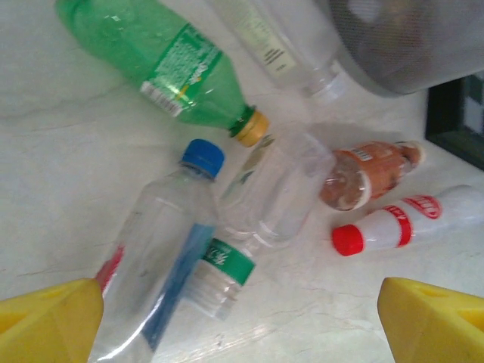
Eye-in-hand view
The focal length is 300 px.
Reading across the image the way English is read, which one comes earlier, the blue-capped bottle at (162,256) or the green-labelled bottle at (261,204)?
the blue-capped bottle
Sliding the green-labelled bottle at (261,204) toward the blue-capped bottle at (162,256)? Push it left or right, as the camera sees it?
left
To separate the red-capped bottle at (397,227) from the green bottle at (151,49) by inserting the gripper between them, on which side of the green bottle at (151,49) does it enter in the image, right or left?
right
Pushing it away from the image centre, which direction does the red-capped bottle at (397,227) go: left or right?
right
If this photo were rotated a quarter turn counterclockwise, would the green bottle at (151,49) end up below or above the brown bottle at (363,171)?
below
